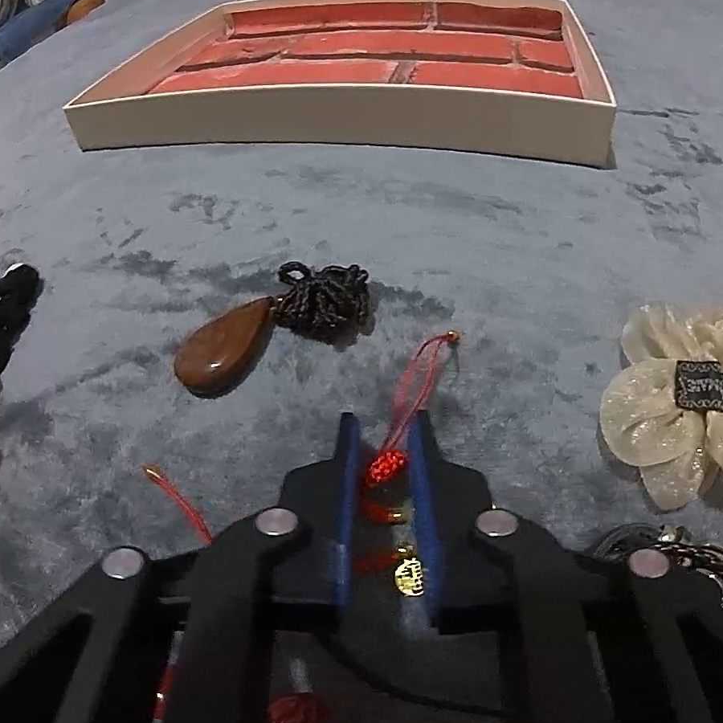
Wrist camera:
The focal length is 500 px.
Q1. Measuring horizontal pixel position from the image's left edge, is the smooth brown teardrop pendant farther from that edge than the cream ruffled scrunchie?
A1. no

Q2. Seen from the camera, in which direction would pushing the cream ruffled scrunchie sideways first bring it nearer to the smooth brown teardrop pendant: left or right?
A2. left

